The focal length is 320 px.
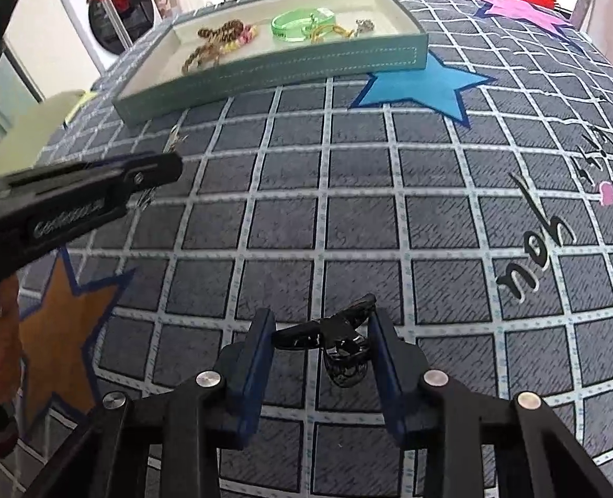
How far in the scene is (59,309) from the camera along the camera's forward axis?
0.175 metres

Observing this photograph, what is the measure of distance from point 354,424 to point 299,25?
386 millimetres

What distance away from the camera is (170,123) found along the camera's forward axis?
0.826 feet

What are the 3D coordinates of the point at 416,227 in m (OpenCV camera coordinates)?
(0.057, -0.011, 0.161)

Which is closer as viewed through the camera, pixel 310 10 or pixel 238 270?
pixel 238 270

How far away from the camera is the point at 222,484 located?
113 millimetres

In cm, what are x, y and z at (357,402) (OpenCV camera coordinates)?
(2.1, 6.5, 12.4)

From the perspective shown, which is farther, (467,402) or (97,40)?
(97,40)

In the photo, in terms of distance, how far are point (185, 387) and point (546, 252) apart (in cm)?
17.5

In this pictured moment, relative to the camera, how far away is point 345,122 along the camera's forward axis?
210 millimetres

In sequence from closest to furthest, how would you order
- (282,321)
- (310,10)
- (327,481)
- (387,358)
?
(387,358) < (327,481) < (282,321) < (310,10)

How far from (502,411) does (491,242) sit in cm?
10.9

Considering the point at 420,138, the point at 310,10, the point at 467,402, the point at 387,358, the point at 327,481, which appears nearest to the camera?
the point at 467,402

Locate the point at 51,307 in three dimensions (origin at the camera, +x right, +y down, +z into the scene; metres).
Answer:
(-0.186, 0.045, 0.177)

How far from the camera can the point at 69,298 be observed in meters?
0.178

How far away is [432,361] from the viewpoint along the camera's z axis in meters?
0.126

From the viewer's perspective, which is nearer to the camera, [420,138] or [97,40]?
[420,138]

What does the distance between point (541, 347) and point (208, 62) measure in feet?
1.230

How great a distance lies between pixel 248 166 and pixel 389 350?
157 millimetres

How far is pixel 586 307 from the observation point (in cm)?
11.8

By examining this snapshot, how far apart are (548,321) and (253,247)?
158 millimetres

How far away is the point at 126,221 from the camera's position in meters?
0.201

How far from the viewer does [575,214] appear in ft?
0.470
